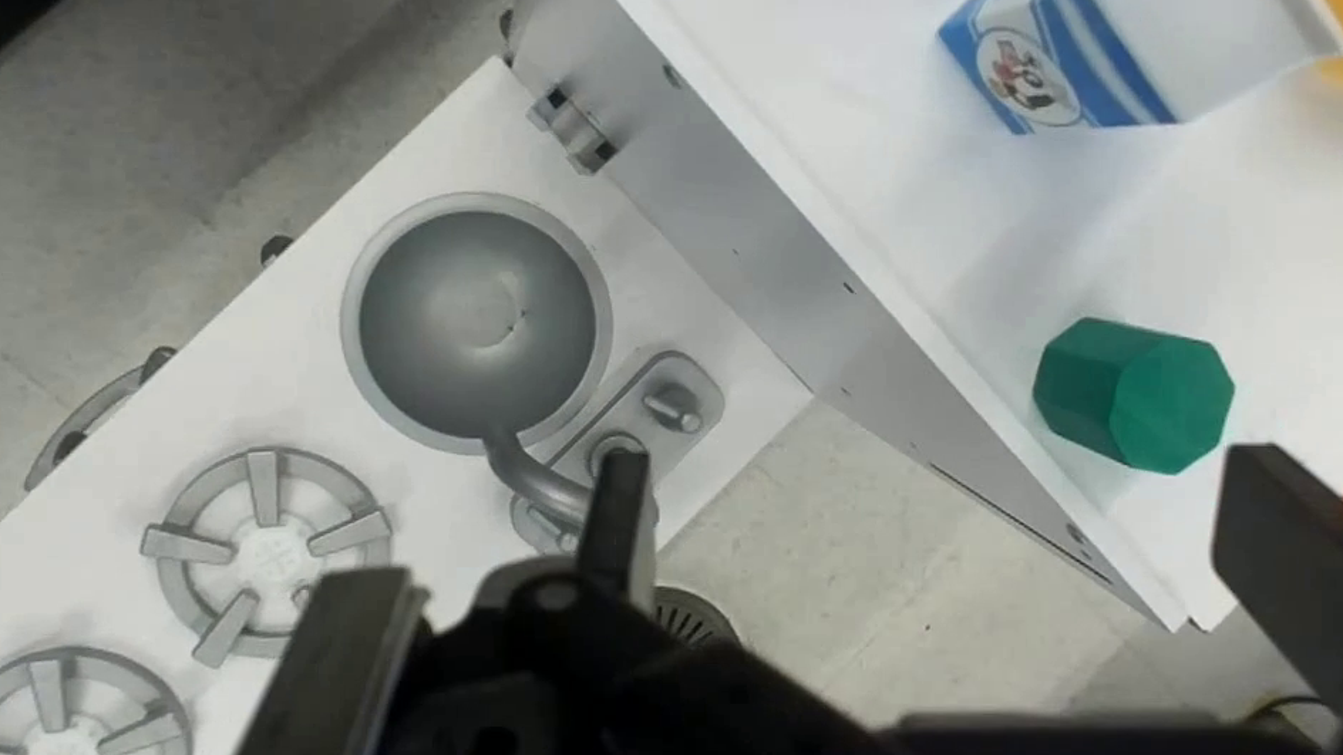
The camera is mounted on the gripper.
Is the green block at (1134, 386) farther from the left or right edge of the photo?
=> left
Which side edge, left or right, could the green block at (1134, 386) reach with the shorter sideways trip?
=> right
